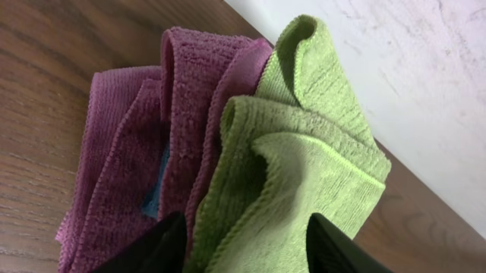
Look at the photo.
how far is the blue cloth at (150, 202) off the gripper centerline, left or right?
Left 5.4 cm.
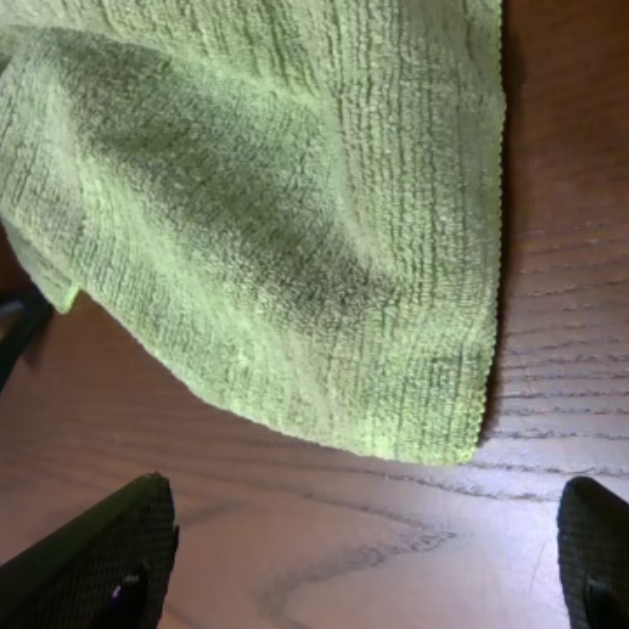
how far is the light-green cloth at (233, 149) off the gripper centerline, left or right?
Left 4.6 cm.
